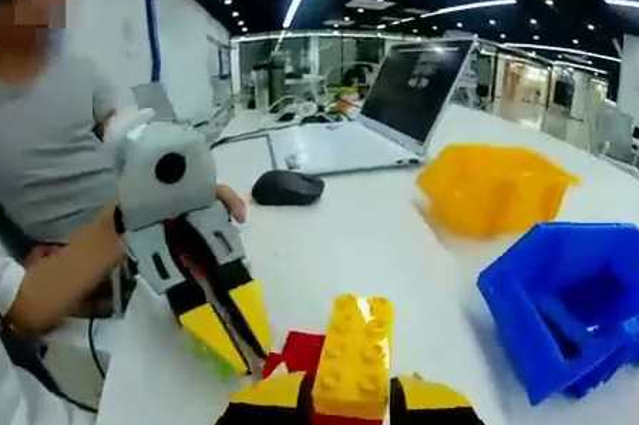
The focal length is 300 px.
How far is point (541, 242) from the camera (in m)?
0.189
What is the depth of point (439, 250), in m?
0.293
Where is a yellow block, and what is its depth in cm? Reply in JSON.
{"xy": [357, 350], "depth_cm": 12.5}
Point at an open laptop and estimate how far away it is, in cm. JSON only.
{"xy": [386, 105], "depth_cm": 63.0}
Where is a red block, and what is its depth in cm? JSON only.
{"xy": [299, 350], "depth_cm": 16.8}
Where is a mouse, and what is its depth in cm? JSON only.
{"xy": [286, 186], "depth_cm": 37.0}
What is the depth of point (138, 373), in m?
0.161
